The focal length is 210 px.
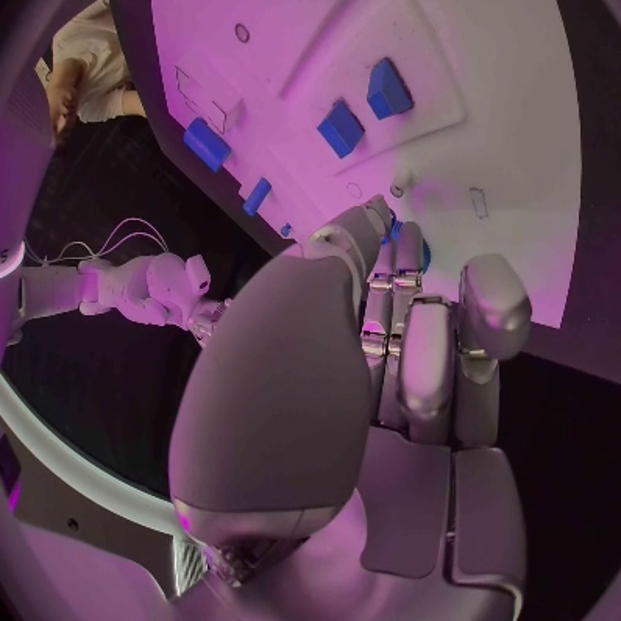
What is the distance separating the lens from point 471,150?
7.6 centimetres

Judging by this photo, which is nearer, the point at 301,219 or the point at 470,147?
the point at 470,147

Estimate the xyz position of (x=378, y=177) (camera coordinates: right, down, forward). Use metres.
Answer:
(0.048, -0.079, 0.137)

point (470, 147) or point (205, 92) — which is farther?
point (205, 92)

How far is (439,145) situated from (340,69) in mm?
63

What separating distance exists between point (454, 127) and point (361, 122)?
53 mm

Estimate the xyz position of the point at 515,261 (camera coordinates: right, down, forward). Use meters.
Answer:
(0.142, -0.027, 0.101)

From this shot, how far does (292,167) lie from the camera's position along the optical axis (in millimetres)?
198

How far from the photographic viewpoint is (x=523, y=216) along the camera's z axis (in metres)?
0.076

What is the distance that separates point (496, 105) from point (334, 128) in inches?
3.23

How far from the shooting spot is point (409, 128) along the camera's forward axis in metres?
0.086

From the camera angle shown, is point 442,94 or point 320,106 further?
point 320,106

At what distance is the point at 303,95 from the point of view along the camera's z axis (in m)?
0.115

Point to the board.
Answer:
(475, 67)

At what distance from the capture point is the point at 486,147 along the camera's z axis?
0.069 m

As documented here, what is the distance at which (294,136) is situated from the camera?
15.7cm

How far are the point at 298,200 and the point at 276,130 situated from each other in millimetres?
74

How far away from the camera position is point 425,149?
0.095 meters
